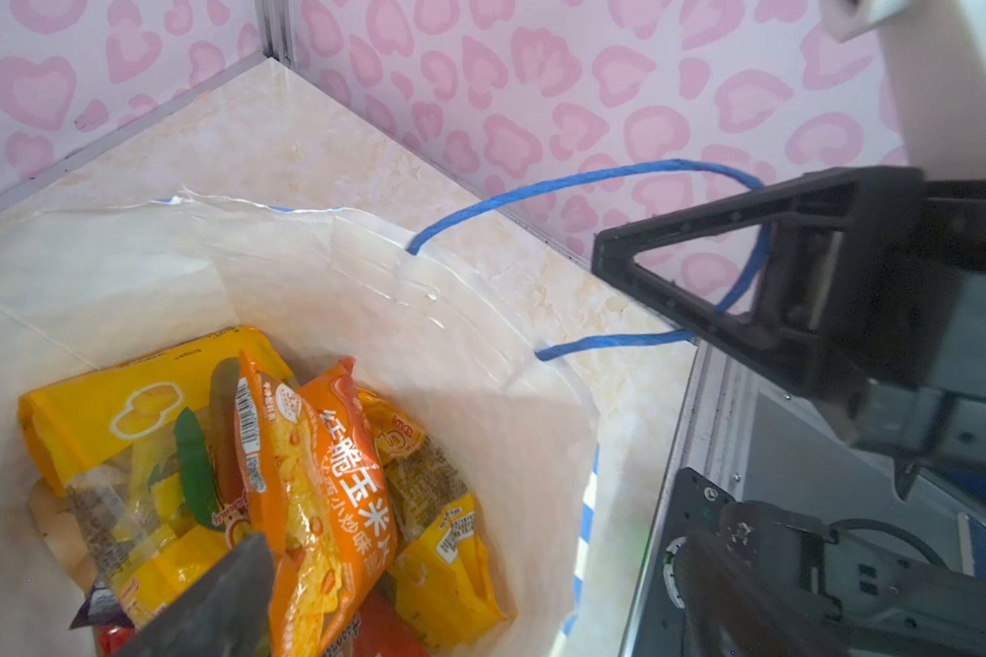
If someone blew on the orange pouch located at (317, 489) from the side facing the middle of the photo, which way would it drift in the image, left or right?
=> Left
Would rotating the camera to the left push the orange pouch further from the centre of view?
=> No
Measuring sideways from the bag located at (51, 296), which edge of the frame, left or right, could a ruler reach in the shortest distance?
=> Left
